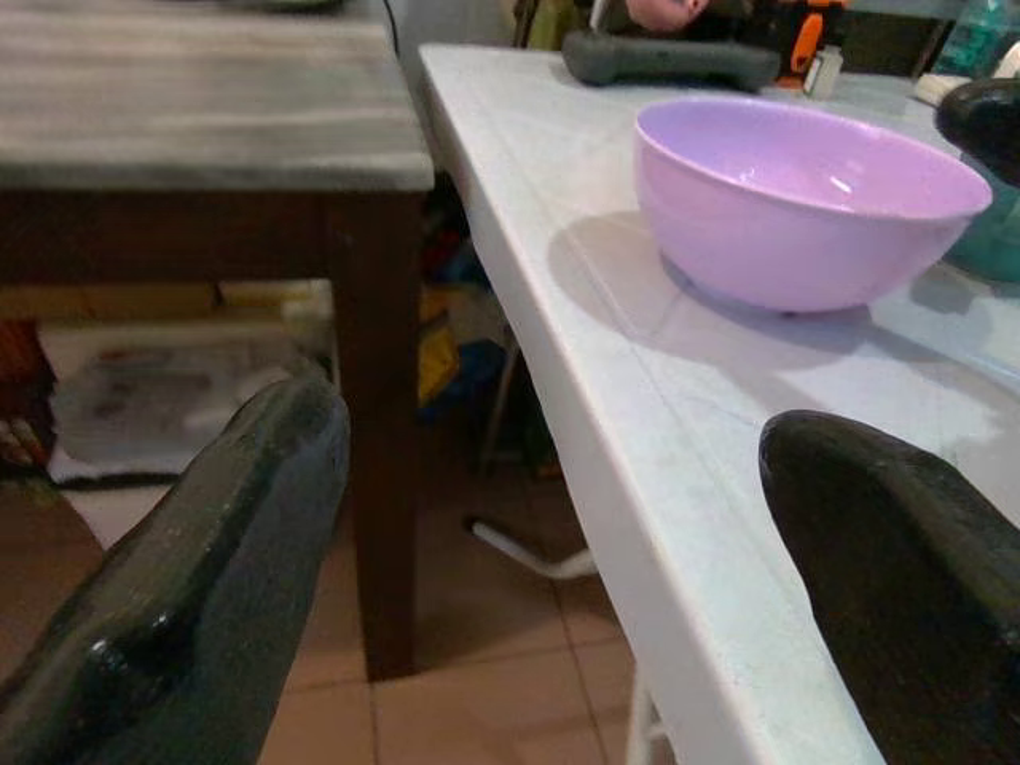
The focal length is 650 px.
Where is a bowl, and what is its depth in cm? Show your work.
Position in the image: (788, 207)
Opposite edges: (636, 178), (954, 241)
Size in the image = sqrt((954 - 636)**2 + (241 - 178)**2) = 324 px
Actual size ~ 12.0 cm
Distance from the camera = focal length * actual size / size in the image = 650 * 12.0 / 324 = 24.1 cm
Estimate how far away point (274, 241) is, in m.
0.397
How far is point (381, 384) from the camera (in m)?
0.503
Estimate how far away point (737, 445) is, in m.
0.218
